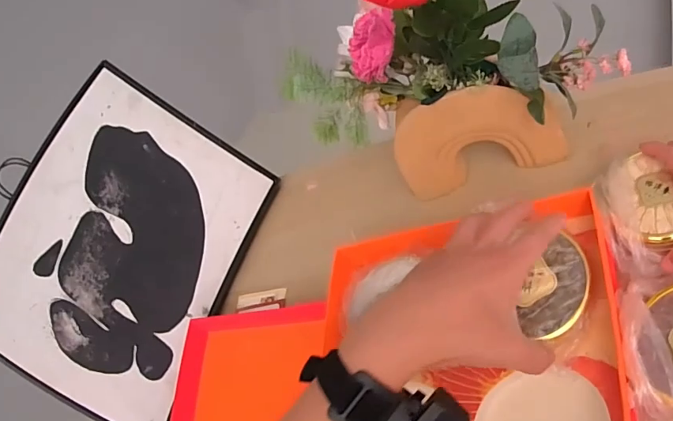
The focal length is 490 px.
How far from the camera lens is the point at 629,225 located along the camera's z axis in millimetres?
389

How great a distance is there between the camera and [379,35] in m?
0.435

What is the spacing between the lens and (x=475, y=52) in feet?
1.392

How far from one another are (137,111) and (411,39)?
1.663 ft

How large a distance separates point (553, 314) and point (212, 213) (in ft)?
1.858

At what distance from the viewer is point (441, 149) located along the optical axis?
0.558m

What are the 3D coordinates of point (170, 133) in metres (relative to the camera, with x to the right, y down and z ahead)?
(-0.283, -0.126, 0.774)

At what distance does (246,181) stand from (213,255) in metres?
0.131

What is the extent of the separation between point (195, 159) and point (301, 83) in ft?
1.030

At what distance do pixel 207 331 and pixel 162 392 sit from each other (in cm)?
12.7

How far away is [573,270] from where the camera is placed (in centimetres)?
37.4

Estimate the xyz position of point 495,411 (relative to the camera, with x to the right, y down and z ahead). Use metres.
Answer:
(0.126, 0.170, 0.367)

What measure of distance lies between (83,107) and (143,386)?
0.443 metres

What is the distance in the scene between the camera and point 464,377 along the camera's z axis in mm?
410

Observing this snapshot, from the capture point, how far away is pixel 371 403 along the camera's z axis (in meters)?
0.256

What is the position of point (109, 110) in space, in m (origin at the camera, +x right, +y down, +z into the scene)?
(-0.390, -0.162, 0.739)

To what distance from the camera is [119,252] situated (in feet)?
2.332

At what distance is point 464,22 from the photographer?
0.393 meters
